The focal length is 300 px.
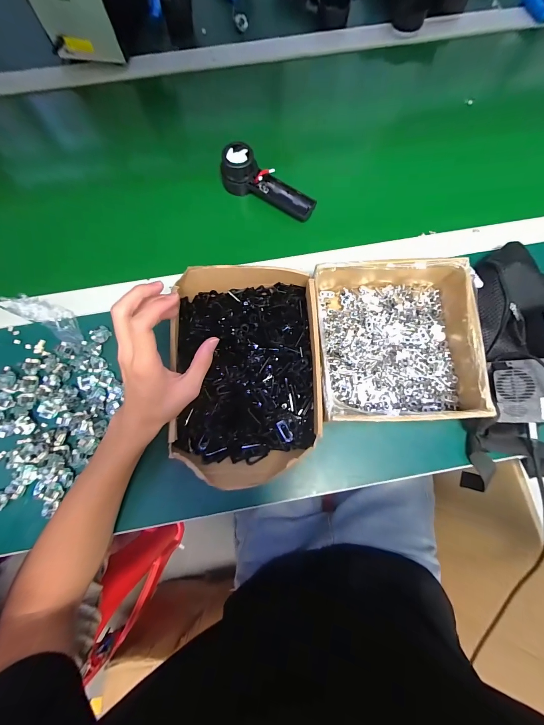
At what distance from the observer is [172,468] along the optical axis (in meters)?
0.399

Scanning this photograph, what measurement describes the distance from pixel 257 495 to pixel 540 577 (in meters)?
0.430

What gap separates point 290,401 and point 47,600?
1.087ft

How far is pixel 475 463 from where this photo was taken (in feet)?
1.295

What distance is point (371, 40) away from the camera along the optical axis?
0.586 metres

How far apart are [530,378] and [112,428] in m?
0.483

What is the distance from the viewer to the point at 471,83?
64.7cm

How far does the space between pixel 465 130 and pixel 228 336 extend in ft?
2.281

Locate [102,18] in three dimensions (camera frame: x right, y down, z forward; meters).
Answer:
(-0.270, -0.549, 0.471)

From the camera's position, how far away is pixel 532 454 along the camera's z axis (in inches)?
14.76

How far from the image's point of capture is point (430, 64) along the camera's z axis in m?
0.640

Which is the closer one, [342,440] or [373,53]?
[342,440]

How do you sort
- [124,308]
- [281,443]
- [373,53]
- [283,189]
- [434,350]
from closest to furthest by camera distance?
[124,308] → [281,443] → [434,350] → [283,189] → [373,53]

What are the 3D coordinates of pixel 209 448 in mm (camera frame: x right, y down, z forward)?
(-77, 107, 366)

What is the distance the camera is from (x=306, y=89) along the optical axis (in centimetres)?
71.6

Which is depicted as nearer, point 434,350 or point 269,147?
point 434,350

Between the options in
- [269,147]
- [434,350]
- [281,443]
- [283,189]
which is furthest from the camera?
[269,147]

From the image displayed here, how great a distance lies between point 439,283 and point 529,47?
62.1cm

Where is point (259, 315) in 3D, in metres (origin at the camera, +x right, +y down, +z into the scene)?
(-0.018, -0.064, 0.406)

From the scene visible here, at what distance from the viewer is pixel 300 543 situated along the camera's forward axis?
1.591 feet

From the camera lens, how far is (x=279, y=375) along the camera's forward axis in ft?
1.272

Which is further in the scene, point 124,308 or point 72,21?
point 72,21

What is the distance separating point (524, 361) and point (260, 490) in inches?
14.90
